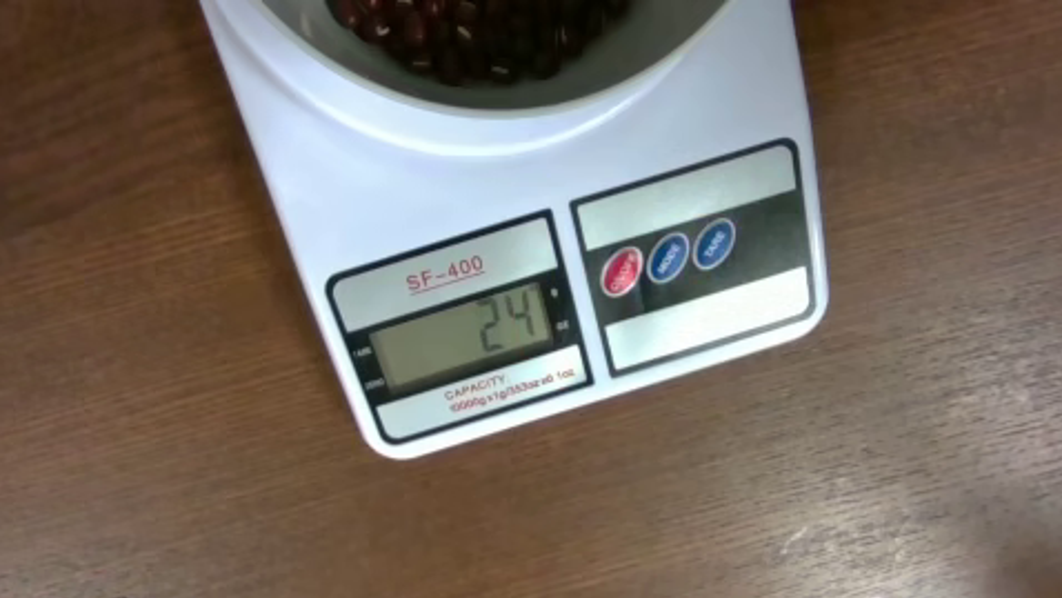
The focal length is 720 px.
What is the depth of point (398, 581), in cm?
25.5
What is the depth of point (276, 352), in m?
0.232
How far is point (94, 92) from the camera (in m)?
0.209
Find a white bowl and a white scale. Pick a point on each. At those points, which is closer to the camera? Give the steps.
White bowl: at (449, 121), depth ≈ 18.5 cm
White scale: at (538, 276), depth ≈ 21.3 cm
Compare the depths: 18.5 < 21.3
Closer to the camera: white bowl
